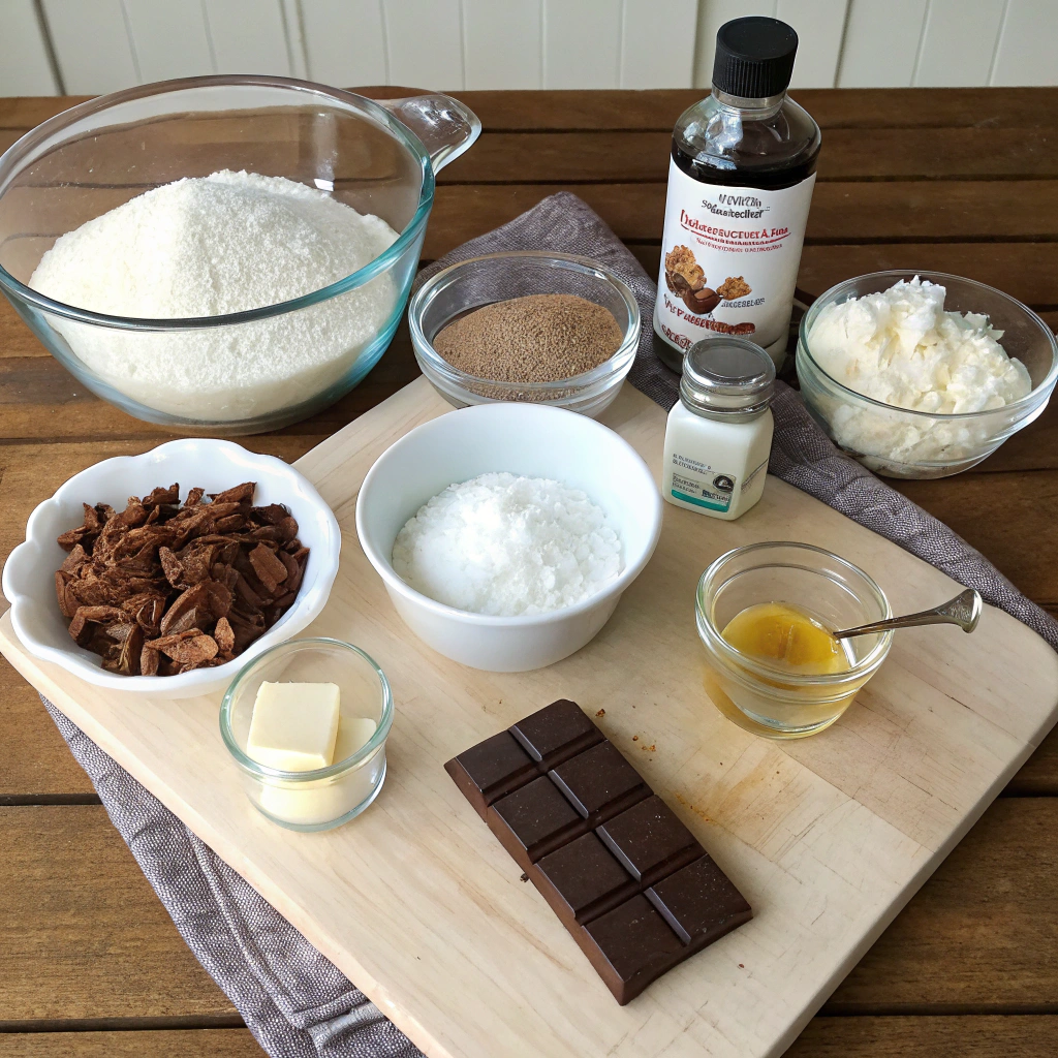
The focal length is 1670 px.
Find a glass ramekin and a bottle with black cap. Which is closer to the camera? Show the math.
Glass ramekin: at (520, 283), depth: about 80.3 cm
Bottle with black cap: at (737, 198), depth: about 68.6 cm
Comparison: 68.6 < 80.3
Closer to the camera: bottle with black cap
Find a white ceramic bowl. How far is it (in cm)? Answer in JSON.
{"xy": [514, 455], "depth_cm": 70.0}
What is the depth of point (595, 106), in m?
0.963
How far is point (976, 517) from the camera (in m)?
0.727
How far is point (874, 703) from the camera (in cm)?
64.4
